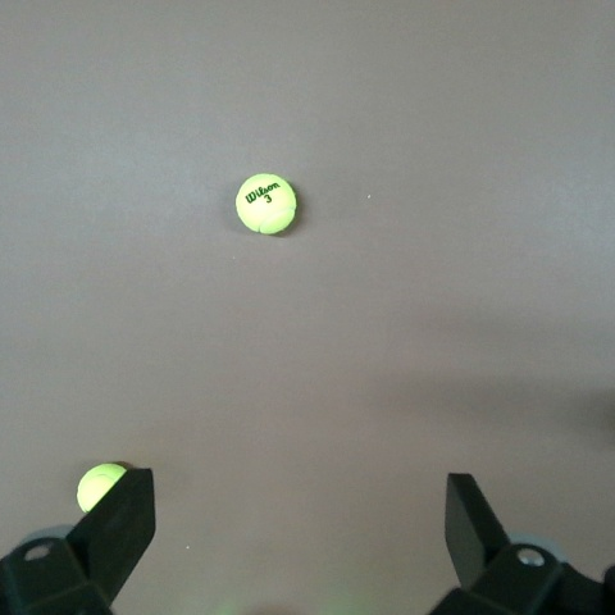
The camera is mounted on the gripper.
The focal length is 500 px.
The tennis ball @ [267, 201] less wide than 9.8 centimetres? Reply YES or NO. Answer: YES.
